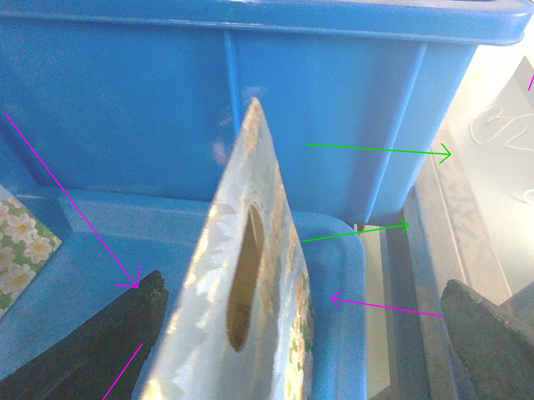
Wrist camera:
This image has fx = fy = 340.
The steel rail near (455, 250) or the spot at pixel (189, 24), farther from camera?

steel rail near (455, 250)

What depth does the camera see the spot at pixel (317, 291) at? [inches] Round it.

9

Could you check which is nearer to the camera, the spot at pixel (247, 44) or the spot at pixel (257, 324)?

spot at pixel (257, 324)

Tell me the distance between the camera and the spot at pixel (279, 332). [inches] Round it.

5

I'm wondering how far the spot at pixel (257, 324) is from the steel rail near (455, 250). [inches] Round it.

7

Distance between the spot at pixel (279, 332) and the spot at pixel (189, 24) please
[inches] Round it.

6

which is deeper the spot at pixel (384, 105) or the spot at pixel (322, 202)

spot at pixel (322, 202)

